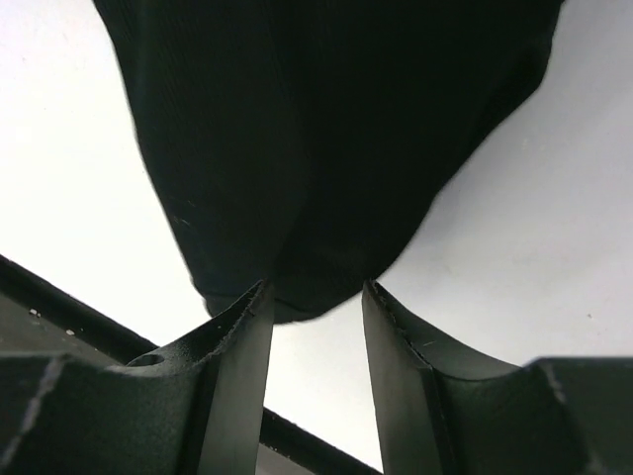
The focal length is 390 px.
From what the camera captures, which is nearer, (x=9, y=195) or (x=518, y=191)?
(x=518, y=191)

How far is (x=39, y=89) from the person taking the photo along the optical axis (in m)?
0.174

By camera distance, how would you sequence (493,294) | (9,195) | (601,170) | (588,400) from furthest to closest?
(9,195) > (493,294) > (601,170) > (588,400)

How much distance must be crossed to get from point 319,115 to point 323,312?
3.86 inches

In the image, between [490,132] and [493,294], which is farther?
[493,294]

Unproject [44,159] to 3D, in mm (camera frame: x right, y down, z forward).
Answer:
(-142, -40, 195)

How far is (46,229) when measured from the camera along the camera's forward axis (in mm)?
223

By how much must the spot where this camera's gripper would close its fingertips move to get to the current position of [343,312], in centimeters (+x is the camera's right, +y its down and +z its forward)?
(1.1, 1.8, 3.9)

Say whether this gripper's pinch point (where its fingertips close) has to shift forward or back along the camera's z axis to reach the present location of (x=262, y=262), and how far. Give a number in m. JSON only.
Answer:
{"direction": "forward", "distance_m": 0.030}

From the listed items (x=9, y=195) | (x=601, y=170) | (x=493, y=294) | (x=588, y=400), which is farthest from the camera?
(x=9, y=195)

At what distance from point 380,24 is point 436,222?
0.073m

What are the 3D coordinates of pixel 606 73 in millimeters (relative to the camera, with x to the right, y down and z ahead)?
(82, -48, 113)

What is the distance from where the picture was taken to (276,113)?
0.448 ft

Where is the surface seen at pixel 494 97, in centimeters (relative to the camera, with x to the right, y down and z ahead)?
(5.3, -4.4, 12.0)

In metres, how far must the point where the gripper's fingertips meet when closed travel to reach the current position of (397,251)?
0.037

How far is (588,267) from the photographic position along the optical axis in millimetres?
143

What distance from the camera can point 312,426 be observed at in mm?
250

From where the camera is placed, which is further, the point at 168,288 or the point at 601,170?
the point at 168,288

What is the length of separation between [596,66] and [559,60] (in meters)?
0.010

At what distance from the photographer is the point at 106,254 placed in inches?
8.61

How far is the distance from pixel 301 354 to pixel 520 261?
0.402 feet

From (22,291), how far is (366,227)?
258mm

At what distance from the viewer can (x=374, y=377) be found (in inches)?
4.72

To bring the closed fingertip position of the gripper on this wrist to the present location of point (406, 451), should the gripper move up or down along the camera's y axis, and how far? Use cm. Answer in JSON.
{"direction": "down", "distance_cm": 2.5}

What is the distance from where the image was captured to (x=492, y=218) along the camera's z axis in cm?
14.3

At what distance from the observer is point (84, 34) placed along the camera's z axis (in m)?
0.155

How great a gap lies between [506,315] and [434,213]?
0.056m
